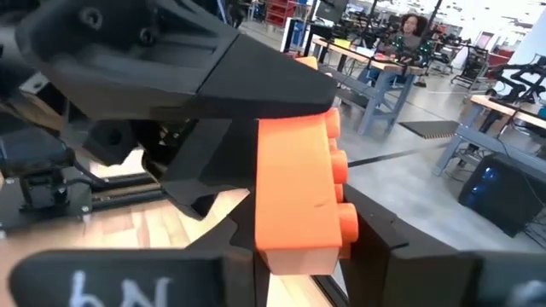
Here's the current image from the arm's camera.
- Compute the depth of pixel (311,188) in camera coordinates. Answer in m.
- Approximately 0.08 m.
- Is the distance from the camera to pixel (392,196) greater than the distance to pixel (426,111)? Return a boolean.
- False
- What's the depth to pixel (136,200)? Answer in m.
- Approximately 0.52 m.
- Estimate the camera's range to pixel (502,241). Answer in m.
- Approximately 2.11 m.
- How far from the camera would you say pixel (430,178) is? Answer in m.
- Approximately 2.76 m.
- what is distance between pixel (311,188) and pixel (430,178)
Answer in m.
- Approximately 3.13 m.
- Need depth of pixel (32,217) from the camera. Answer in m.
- Approximately 0.43 m.
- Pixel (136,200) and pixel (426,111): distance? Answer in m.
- Approximately 4.28 m.
